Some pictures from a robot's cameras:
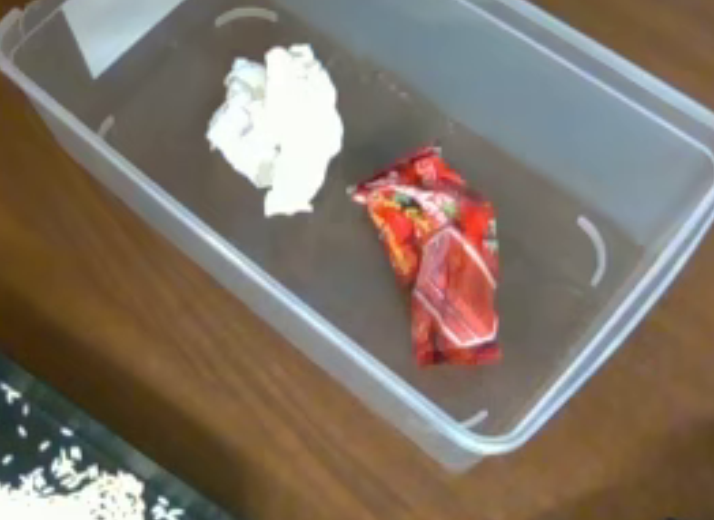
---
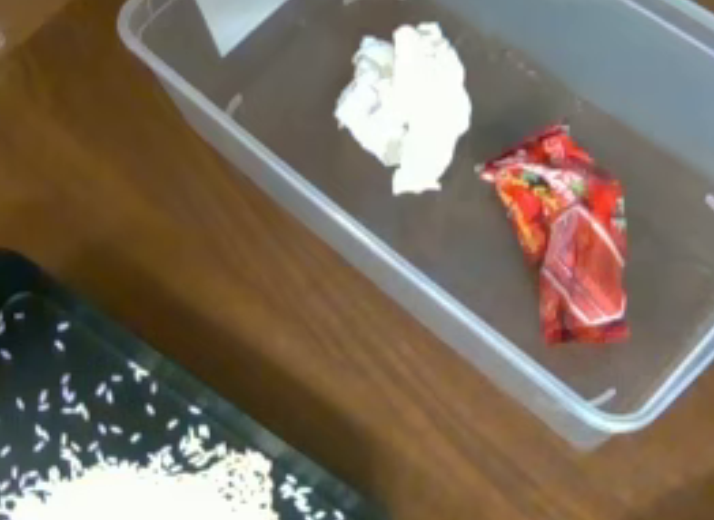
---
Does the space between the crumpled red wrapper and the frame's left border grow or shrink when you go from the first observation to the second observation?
grow
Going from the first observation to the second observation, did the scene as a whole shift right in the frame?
yes
